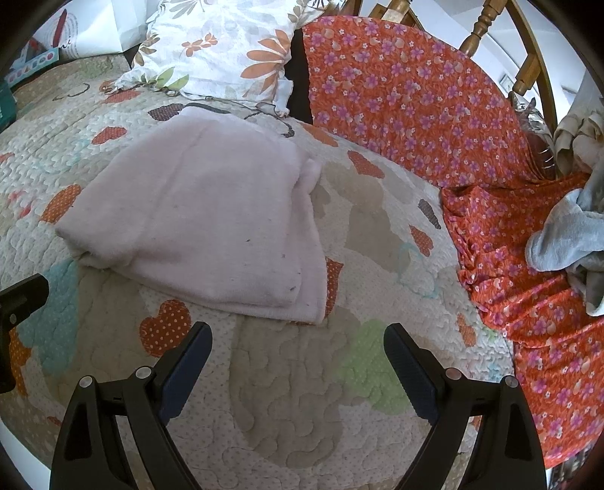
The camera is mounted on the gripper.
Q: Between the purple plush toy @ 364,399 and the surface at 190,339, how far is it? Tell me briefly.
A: I can't find the purple plush toy in this picture.
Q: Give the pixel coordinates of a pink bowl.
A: No pink bowl in view, so I can't say.
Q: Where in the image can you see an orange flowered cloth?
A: 433,112
